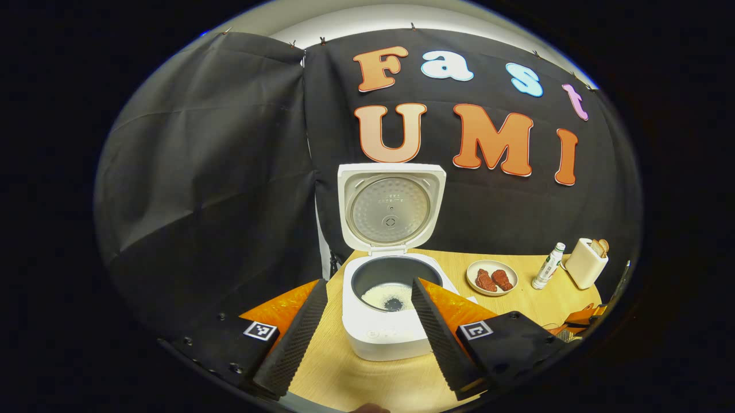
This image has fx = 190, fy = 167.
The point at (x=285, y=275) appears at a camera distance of 83.6cm.
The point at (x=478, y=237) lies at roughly 67.6cm from the camera.
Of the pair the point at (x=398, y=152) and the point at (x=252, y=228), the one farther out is the point at (x=398, y=152).
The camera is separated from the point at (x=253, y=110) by 53.8cm.
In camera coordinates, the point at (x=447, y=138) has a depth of 63.3cm.
